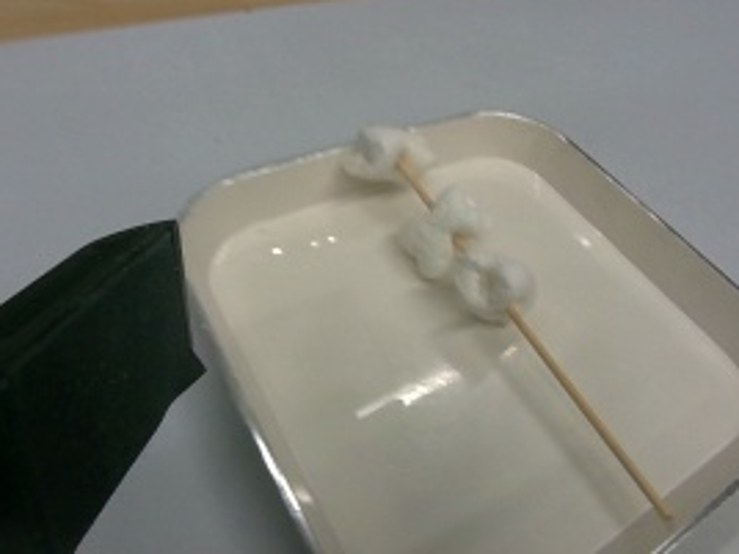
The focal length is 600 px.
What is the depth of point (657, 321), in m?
0.199
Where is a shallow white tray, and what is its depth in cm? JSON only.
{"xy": [437, 453], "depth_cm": 15.6}
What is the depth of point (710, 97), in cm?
31.5
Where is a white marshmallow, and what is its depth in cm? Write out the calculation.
Pixel: (387, 144)
Endpoints: (351, 154), (431, 154)
Apparent size = 431 − 351 = 80 px
Real size ≈ 2.8 cm
Depth = focal length × real size ÷ apparent size = 600 × 2.8 ÷ 80 = 21.0 cm
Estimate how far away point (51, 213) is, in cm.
19.4
